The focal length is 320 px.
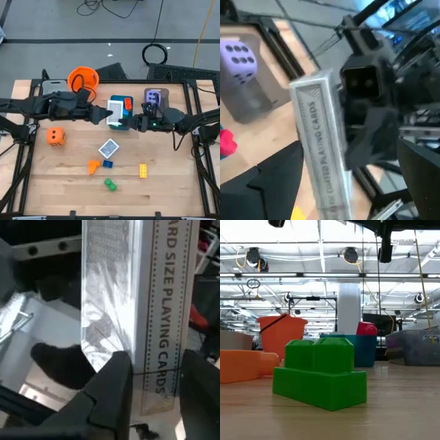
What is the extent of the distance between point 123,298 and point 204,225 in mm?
2182

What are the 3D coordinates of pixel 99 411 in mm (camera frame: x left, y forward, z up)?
(2, 65, -16)

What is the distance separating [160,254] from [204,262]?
2.132 m

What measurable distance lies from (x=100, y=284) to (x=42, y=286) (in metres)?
0.106

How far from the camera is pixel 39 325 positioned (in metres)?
4.612

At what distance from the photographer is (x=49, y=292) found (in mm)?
229

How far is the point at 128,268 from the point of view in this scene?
0.092m

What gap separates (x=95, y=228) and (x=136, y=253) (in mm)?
55

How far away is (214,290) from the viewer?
1.790 feet

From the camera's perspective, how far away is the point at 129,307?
93 millimetres

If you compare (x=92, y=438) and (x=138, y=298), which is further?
(x=138, y=298)

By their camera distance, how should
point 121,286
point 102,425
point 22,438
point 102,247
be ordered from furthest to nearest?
1. point 102,247
2. point 121,286
3. point 102,425
4. point 22,438

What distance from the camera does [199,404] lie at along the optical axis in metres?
0.078

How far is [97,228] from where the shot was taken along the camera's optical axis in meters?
0.129

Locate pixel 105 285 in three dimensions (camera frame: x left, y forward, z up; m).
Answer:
(0.002, 0.123, 0.017)

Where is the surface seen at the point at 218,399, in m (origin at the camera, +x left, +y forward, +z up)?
(-0.024, 0.069, -0.015)

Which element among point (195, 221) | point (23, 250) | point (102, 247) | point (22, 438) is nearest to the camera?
point (22, 438)

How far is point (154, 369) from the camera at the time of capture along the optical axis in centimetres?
9.6

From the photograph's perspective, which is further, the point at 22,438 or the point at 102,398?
the point at 102,398

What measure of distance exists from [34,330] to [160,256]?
466.3 centimetres

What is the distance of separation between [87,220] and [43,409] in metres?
0.538

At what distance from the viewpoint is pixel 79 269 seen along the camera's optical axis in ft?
0.753

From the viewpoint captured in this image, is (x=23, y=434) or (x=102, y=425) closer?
(x=23, y=434)
